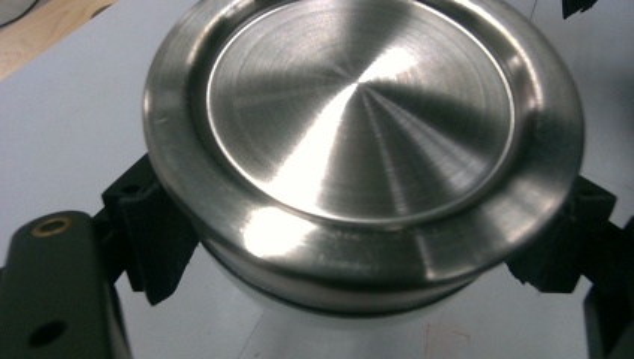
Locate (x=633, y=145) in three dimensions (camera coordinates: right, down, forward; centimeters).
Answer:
(24.6, -2.6, 25.2)

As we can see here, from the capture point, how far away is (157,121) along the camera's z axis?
0.07 m

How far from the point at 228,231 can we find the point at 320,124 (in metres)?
0.03

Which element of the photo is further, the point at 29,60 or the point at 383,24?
the point at 29,60

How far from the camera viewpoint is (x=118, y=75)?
0.934ft

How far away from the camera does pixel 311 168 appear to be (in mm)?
63

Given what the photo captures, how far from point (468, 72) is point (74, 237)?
0.09 metres

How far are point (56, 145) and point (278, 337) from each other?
0.726 ft

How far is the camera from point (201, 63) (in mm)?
73

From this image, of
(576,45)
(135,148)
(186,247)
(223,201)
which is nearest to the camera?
(223,201)

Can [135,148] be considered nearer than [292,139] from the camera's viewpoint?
No

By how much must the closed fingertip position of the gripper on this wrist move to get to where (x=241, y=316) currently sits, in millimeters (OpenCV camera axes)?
(-48, 83, 78)

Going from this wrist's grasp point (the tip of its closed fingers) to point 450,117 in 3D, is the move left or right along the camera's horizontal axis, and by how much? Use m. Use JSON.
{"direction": "right", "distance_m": 0.023}

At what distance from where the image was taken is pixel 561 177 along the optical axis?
0.203 ft

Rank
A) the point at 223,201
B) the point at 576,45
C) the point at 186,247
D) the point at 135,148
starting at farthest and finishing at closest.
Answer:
1. the point at 576,45
2. the point at 135,148
3. the point at 186,247
4. the point at 223,201

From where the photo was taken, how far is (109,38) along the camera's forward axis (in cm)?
31.1

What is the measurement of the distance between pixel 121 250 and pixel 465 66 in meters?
0.09

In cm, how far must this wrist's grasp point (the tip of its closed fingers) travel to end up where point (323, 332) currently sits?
11.6

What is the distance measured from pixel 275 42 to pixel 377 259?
0.176 ft

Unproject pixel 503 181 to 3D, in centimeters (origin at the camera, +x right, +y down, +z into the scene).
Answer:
(3.5, 0.0, 6.1)

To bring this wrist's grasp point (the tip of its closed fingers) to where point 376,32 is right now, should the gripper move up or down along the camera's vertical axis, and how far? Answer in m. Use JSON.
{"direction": "up", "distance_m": 0.030}

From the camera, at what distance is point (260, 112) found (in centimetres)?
6.9

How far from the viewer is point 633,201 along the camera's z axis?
0.742 feet

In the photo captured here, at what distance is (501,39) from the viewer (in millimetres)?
77

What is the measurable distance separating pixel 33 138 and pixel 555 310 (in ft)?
1.25

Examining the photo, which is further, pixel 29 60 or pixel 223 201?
pixel 29 60

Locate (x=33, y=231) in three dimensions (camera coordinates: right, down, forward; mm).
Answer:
(-58, 11, 66)
